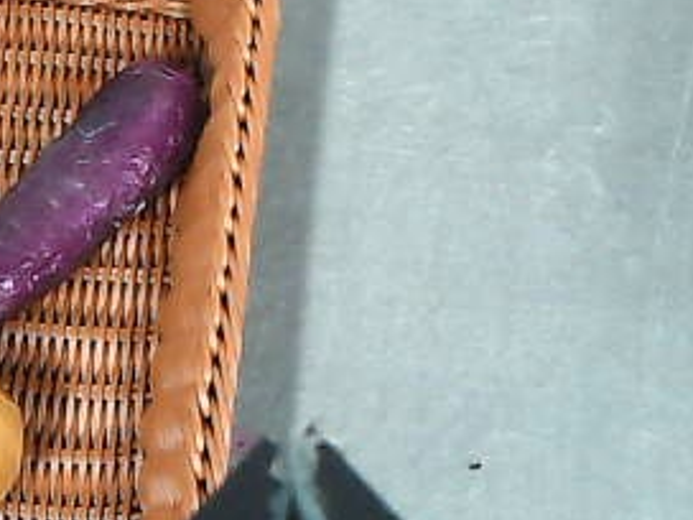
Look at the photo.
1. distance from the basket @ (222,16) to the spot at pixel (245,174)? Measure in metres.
About 0.067 metres
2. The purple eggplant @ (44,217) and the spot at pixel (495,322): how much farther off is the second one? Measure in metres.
About 0.063 metres
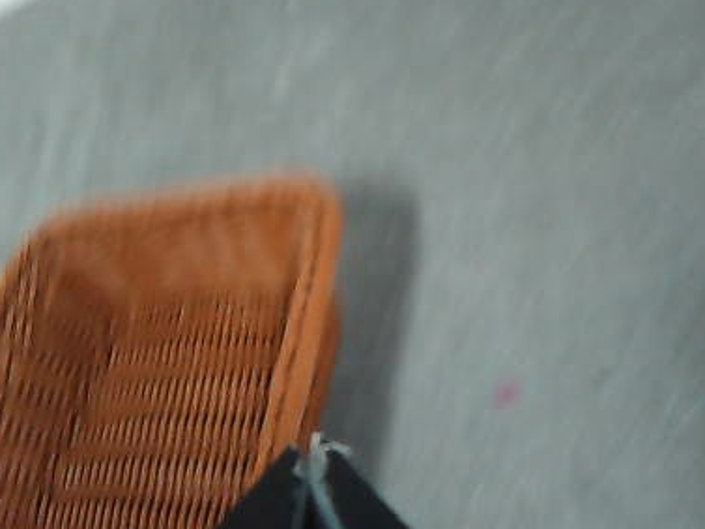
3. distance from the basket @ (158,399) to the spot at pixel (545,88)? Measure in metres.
About 0.239 metres
